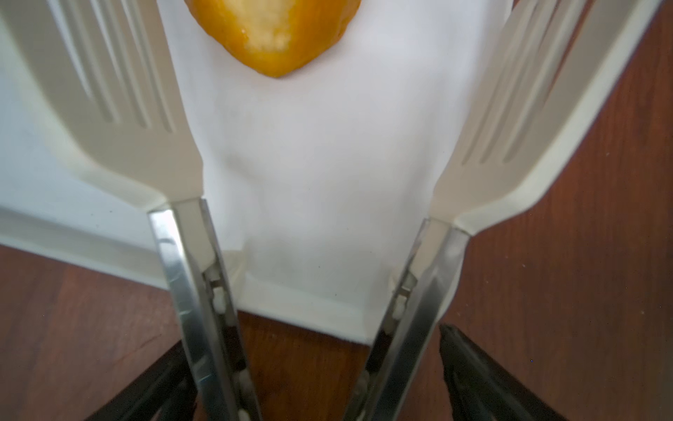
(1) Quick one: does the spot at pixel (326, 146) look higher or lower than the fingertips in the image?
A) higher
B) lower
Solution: A
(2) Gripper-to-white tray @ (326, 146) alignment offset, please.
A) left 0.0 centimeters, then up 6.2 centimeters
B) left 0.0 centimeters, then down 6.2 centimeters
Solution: A
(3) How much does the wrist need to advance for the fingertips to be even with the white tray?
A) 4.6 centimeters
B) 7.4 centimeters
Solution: A
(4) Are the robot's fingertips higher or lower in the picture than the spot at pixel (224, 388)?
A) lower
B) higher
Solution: B
